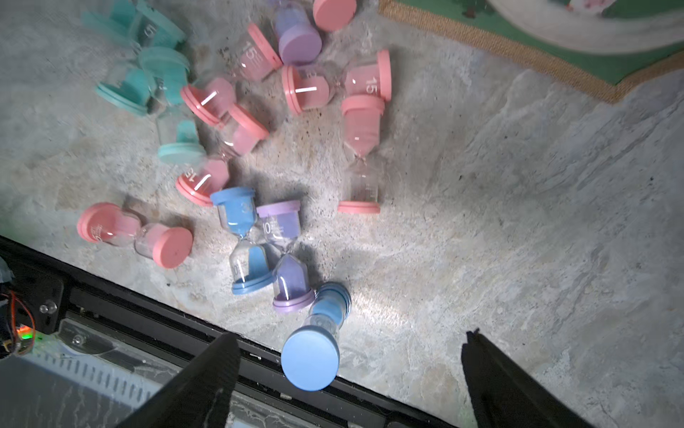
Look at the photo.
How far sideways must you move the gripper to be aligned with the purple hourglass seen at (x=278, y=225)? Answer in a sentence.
For the fingers to line up with the purple hourglass seen at (x=278, y=225), the hand should shift 7.4 centimeters left.
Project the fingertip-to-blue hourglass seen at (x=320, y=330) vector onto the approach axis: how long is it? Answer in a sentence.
The approach depth from the fingertips to the blue hourglass seen at (x=320, y=330) is about 7.1 centimeters.
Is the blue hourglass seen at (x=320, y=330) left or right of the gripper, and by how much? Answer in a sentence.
The sideways correction needed to align the end effector with the blue hourglass seen at (x=320, y=330) is 2.3 centimeters left.
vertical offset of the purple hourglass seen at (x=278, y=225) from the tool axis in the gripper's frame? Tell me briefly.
Shift 3.7 centimeters down.
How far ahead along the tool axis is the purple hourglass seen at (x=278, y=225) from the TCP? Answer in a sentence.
The approach-axis offset between the TCP and the purple hourglass seen at (x=278, y=225) is 15.5 centimeters.
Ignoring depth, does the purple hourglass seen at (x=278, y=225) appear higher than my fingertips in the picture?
Yes.
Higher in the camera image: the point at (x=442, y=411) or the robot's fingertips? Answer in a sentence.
The robot's fingertips are higher in the camera image.
